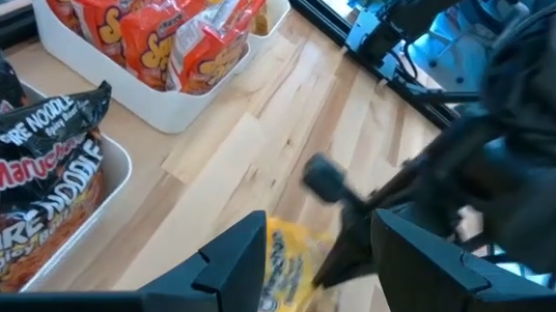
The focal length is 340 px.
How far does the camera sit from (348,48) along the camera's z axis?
2.320 feet

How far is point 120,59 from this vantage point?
0.347m

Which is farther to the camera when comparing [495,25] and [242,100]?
[495,25]

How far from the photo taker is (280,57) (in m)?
0.590

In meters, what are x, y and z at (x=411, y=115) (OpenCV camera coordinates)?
(0.291, -0.088, 0.726)

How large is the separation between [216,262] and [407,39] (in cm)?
71.4

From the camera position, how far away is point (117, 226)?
12.39 inches

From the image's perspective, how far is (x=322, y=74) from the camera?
63.1cm

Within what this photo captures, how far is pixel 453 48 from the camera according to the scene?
360.0 centimetres

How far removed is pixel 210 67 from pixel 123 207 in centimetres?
15.8

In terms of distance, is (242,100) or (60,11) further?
(242,100)

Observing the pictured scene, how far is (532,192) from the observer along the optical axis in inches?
7.17

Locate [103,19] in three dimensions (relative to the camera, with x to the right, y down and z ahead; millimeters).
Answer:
(-160, -126, 315)

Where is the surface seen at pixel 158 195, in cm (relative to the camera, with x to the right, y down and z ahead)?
(-12.4, 4.1, 35.0)

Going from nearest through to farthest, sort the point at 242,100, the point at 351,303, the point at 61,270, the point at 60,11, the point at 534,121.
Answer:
the point at 534,121
the point at 61,270
the point at 60,11
the point at 351,303
the point at 242,100

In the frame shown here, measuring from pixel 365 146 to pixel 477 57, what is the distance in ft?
13.343

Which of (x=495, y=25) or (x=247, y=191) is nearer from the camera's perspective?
(x=247, y=191)

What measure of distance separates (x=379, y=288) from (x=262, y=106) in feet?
0.986

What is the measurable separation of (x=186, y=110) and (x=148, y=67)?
0.178 ft

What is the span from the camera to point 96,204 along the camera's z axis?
25.7cm

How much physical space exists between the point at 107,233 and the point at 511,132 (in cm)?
33.5

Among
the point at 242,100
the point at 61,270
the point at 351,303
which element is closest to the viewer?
the point at 61,270

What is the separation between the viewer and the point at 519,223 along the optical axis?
0.187 m
